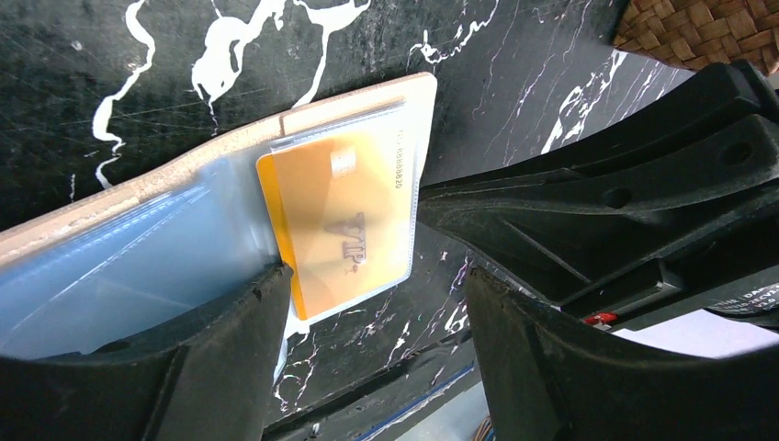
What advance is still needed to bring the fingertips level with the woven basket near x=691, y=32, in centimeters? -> The approach depth from the fingertips to the woven basket near x=691, y=32 is about 12.4 cm.
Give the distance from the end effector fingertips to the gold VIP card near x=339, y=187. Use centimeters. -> The distance from the fingertips to the gold VIP card near x=339, y=187 is 3.5 cm.
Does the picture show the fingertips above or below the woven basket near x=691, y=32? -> In the picture, the fingertips are below the woven basket near x=691, y=32.
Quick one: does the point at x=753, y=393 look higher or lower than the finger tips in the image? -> The point at x=753, y=393 is lower in the image.
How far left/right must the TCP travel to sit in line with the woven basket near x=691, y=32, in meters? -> Measured left/right from the fingertips, the woven basket near x=691, y=32 sits 0.162 m right.
